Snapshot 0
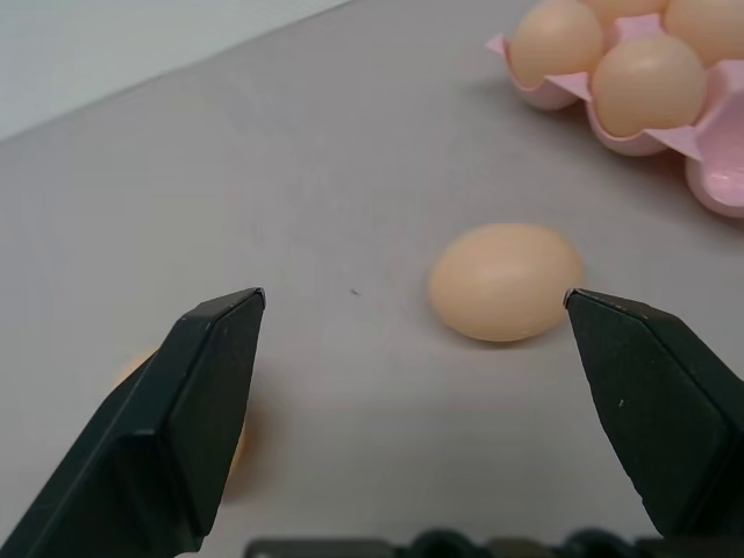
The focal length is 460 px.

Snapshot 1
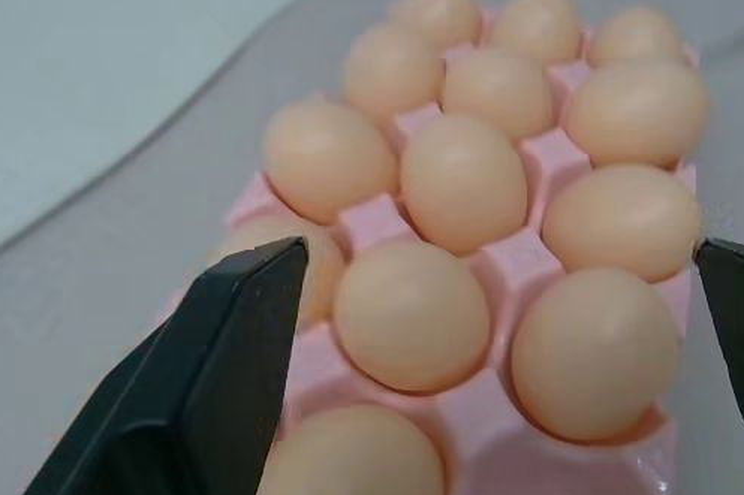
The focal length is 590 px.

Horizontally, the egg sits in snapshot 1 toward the right.
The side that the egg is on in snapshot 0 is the right.
